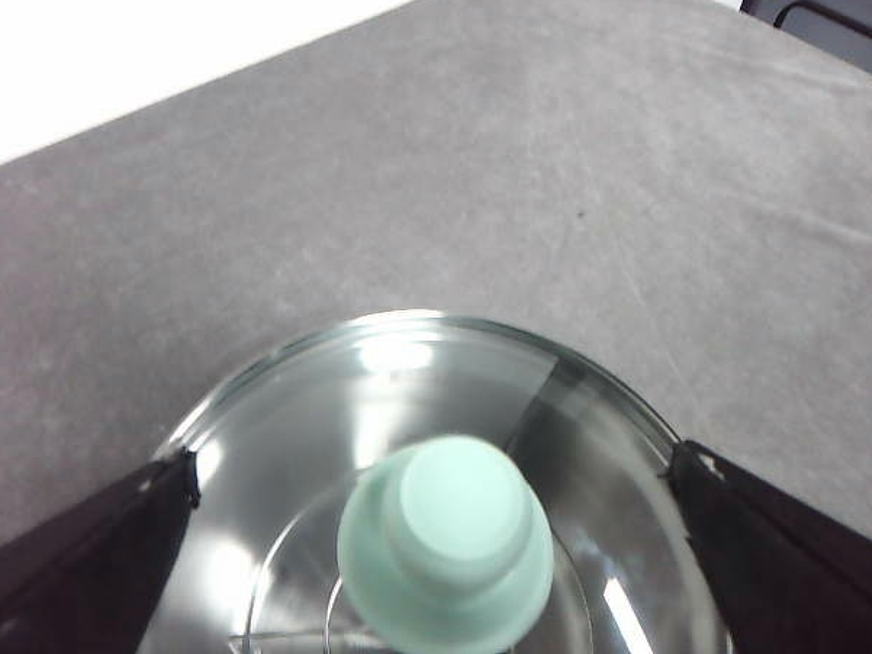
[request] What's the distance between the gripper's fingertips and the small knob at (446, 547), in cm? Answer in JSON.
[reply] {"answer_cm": 1.8}
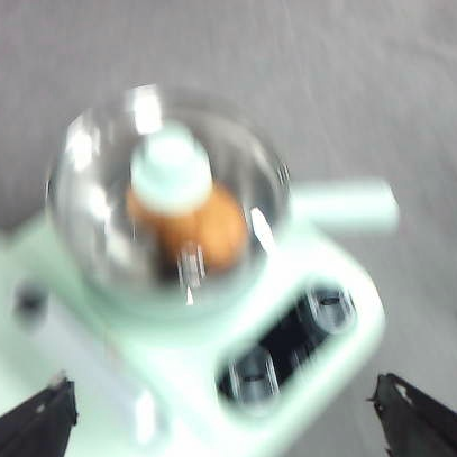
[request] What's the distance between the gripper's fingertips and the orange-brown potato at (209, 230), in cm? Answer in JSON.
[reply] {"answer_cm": 20.6}
